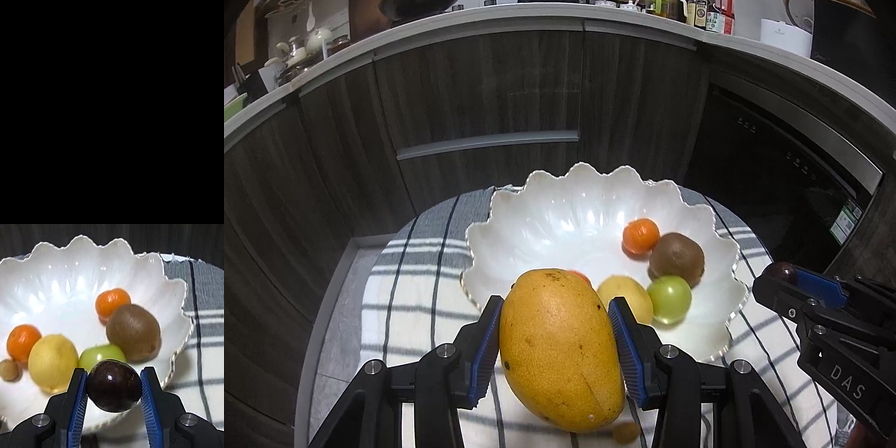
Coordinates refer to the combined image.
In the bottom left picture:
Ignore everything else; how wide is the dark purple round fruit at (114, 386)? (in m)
0.025

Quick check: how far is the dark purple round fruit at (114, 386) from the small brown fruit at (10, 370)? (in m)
0.189

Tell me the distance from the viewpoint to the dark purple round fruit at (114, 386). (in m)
0.104

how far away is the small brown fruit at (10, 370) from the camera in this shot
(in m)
0.249

